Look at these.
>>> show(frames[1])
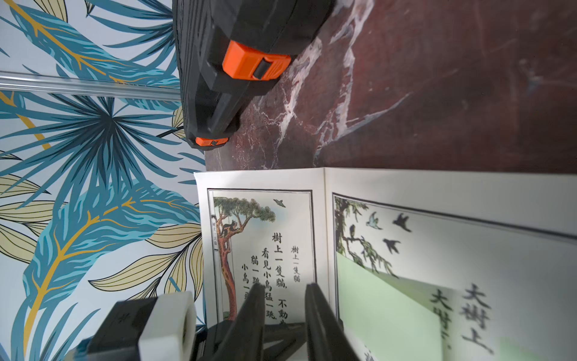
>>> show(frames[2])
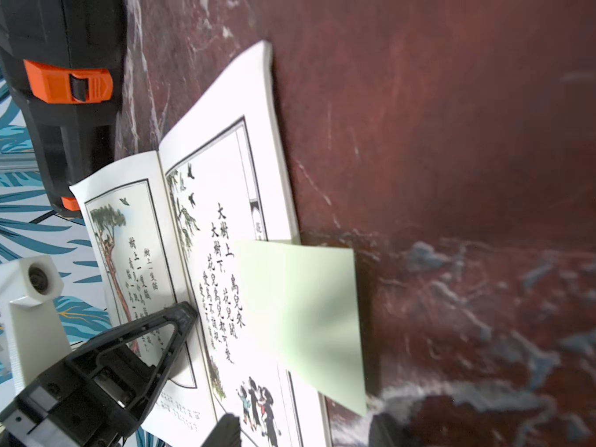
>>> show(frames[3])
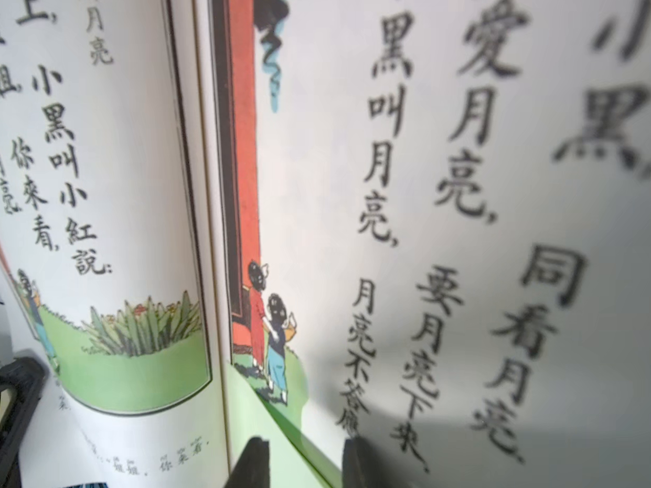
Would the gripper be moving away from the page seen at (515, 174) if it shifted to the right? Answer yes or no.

No.

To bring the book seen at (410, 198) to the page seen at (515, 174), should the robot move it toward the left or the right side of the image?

Right.

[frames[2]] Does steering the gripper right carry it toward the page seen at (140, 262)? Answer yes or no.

No.

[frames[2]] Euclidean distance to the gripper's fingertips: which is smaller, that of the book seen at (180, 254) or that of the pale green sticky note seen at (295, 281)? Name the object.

The pale green sticky note.

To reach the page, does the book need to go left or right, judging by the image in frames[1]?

Left.

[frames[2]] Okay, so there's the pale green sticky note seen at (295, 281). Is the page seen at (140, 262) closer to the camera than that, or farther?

Farther.

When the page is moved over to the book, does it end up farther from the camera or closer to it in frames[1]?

Closer.

